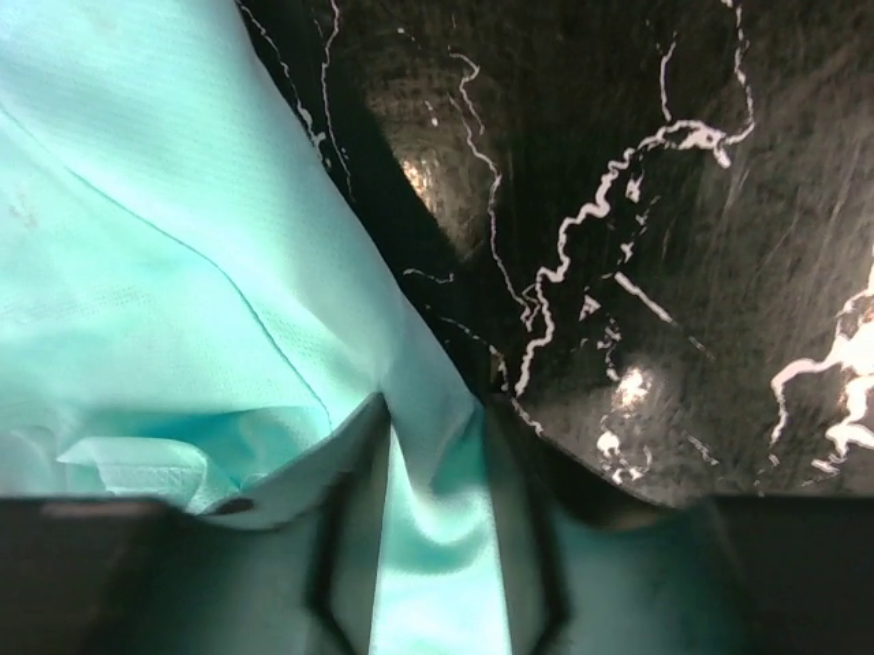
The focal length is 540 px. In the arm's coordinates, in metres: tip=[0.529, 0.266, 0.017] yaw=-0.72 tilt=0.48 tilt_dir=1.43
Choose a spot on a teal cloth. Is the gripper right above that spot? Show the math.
Teal cloth: pixel (201, 310)
Where the gripper would land: (436, 402)
Gap right in the picture ≈ -0.065 m
Gap up in the picture ≈ 0.024 m
Picture right, in the arm's axes = (cos(yaw), sin(yaw)) = (cos(-0.72), sin(-0.72)) = (0.752, -0.659)
Picture up, in the arm's axes = (-sin(yaw), cos(yaw)) = (0.659, 0.752)
Move = gap right × picture right + gap up × picture up = -0.065 × (0.752, -0.659) + 0.024 × (0.659, 0.752) = (-0.033, 0.061) m
New position = tip + move = (0.529, 0.266) + (-0.033, 0.061) = (0.496, 0.327) m
Distance to move = √((-0.033)² + 0.061²) = 0.069 m
Lined up (within 0.02 m)? 0.069 ≥ 0.02, so no
